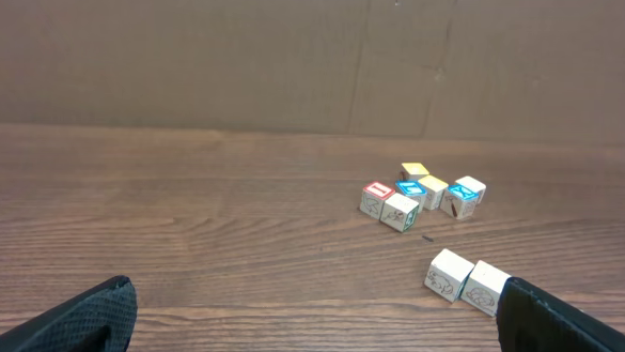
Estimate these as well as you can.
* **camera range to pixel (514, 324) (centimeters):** 8.1
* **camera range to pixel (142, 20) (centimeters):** 51.7
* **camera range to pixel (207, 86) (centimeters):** 57.4
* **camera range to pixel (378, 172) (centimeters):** 52.2
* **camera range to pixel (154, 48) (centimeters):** 53.7
